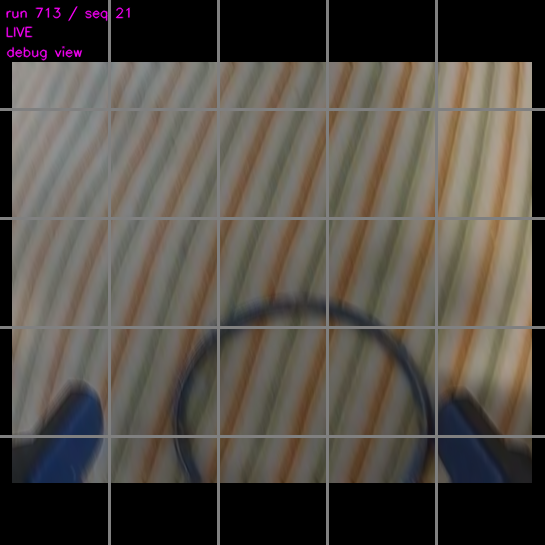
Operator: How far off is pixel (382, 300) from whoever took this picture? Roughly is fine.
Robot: Somewhere near 127 mm.
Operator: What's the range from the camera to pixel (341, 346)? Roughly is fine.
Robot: It's 126 mm away.
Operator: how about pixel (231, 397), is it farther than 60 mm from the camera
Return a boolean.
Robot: True
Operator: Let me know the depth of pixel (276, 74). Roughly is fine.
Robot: 144 mm.
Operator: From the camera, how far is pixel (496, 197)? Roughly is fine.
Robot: Approximately 128 mm.
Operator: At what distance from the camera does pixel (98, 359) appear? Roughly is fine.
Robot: Approximately 132 mm.
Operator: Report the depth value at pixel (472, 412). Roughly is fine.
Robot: Somewhere near 101 mm.
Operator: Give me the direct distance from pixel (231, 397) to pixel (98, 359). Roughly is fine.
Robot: That's roughly 41 mm.
